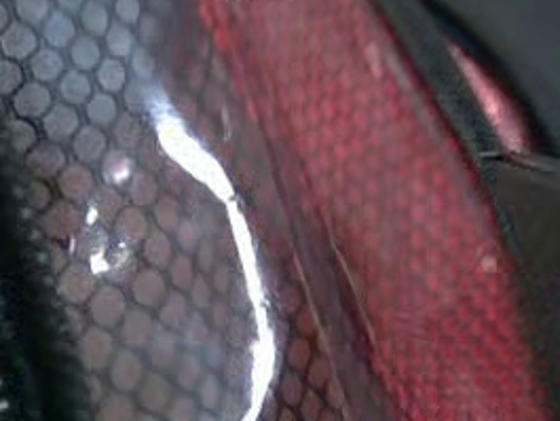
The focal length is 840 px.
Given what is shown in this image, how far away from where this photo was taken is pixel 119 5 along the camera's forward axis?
0.342 feet

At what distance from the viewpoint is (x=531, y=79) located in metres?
0.240

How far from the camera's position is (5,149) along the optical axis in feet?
0.244

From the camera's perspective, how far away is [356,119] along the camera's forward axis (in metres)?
0.139

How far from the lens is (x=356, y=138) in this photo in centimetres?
13.7

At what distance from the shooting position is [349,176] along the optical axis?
13.5 cm

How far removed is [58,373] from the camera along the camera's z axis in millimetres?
73
